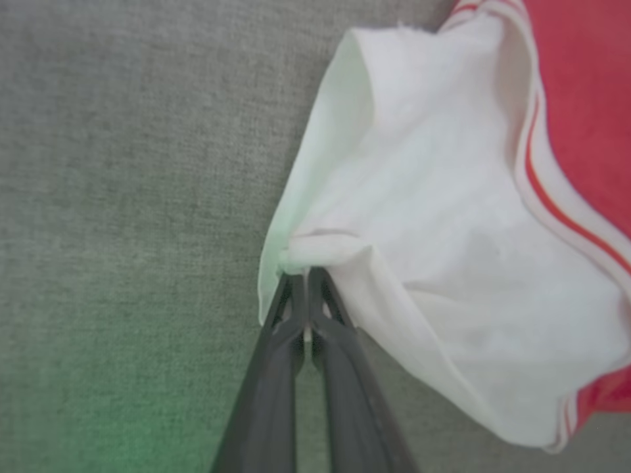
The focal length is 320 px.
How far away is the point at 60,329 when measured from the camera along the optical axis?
0.266ft

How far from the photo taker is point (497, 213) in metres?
0.115

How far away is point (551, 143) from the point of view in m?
0.113

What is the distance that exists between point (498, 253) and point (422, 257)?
0.027m

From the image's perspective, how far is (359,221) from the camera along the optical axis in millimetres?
103

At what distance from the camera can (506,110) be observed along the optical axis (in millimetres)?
114

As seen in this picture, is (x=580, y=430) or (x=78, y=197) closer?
(x=78, y=197)

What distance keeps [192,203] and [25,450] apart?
0.255 feet

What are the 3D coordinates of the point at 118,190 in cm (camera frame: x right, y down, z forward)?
(-5.2, -1.2, 8.4)

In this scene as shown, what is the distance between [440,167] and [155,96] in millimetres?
91

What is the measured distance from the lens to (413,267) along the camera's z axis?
10.8 centimetres

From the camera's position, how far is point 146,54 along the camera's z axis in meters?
0.085

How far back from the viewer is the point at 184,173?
0.287 feet

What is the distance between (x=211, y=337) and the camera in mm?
89

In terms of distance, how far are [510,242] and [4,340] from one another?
15.3cm

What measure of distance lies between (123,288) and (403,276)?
0.271 ft

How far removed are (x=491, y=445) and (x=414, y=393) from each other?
38 millimetres

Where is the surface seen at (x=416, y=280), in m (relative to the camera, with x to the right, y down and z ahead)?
(0.033, 0.015, 0.108)

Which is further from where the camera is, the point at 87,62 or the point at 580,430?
the point at 580,430

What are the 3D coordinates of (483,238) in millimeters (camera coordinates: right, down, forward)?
(58, 1, 113)

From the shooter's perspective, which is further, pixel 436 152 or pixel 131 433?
pixel 436 152
